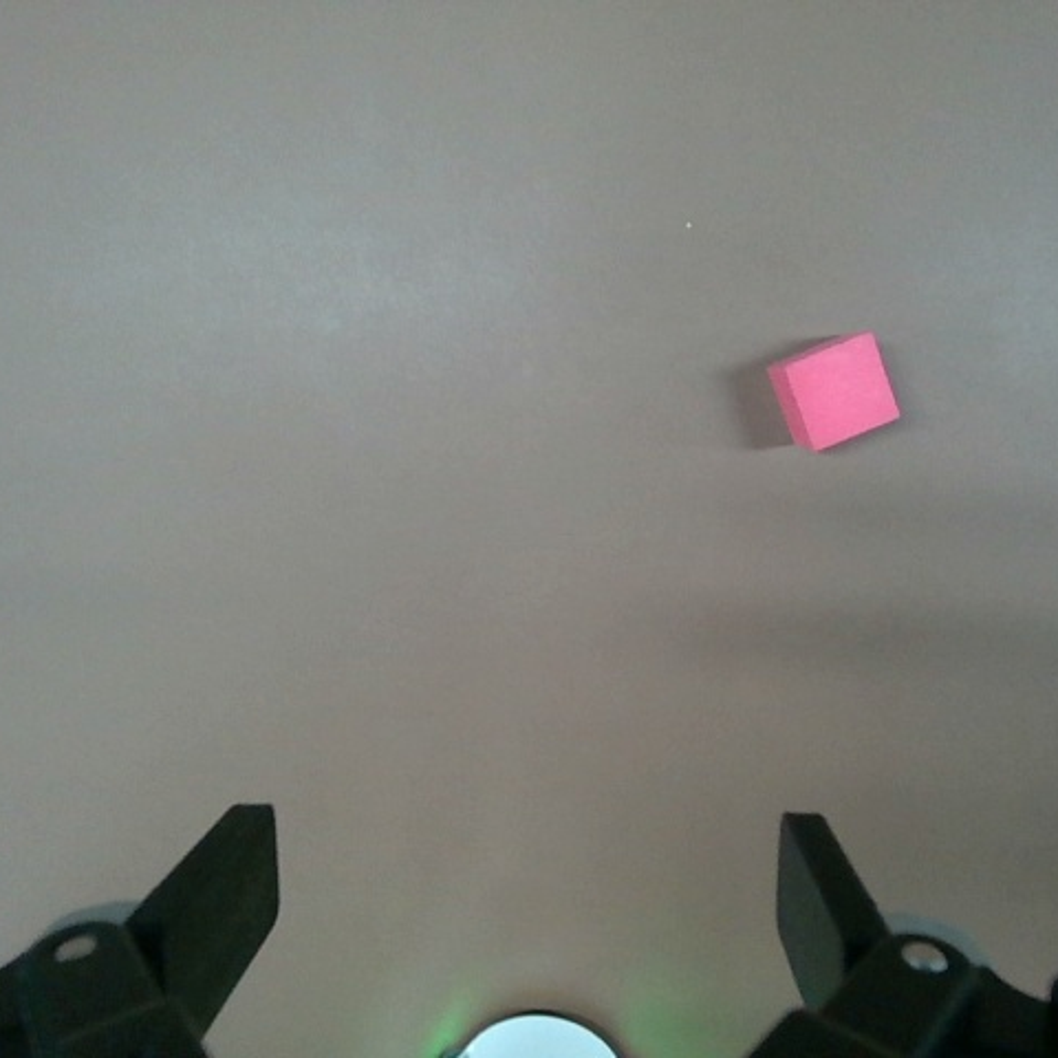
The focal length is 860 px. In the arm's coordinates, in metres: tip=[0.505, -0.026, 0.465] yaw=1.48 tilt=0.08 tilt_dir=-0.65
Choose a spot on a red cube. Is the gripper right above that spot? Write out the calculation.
Red cube: at (832, 389)
Where the gripper would land: (595, 524)
Offset right in the picture ≈ 0.155 m
Offset up in the picture ≈ 0.094 m
Picture right, in the arm's axes = (cos(yaw), sin(yaw)) = (cos(1.48), sin(1.48)) = (0.091, 0.996)
Picture up, in the arm's axes = (-sin(yaw), cos(yaw)) = (-0.996, 0.091)
Move = offset right · picture right + offset up · picture up = 0.155 · (0.091, 0.996) + 0.094 · (-0.996, 0.091) = (-0.080, 0.163) m
Target = tip + move = (0.505, -0.026) + (-0.080, 0.163) = (0.425, 0.137) m
Length of the move = √((-0.080)² + 0.163²) = 0.182 m
Lined up (within 0.02 m)? 0.182 ≥ 0.02, so no
